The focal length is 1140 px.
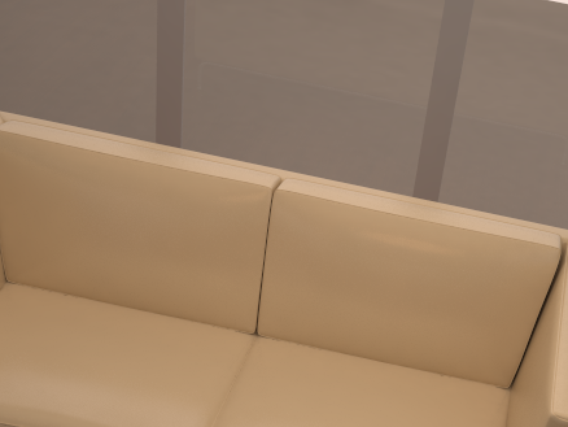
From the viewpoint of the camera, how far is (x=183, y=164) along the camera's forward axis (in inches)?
128

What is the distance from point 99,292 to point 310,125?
4.36 feet

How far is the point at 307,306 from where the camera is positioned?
3235 mm

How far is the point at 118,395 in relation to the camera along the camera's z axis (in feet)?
9.86

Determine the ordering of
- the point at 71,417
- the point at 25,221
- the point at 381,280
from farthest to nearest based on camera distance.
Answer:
the point at 25,221 → the point at 381,280 → the point at 71,417

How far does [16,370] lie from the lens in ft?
10.0

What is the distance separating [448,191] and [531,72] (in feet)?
1.89

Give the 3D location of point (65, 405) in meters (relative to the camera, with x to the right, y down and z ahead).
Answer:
(-0.55, 0.49, 2.95)

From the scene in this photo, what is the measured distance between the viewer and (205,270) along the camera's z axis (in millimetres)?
3268

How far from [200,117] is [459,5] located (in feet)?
3.60

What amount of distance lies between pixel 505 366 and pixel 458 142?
4.28 ft

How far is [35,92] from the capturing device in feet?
15.2

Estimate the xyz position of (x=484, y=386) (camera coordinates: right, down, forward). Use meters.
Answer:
(0.57, 0.49, 3.20)

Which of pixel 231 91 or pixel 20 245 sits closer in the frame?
pixel 20 245

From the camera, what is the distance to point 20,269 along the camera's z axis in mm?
3426

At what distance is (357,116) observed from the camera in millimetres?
4331

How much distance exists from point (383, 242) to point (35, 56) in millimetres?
1984

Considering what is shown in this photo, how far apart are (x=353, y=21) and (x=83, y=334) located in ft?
5.21

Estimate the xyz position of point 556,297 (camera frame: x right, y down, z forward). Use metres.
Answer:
(0.71, 0.22, 2.94)

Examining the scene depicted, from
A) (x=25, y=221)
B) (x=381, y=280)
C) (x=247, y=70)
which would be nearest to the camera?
(x=381, y=280)

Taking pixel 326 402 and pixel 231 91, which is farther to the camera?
pixel 231 91

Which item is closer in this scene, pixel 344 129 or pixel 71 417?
pixel 71 417

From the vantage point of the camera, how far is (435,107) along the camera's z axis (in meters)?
4.22
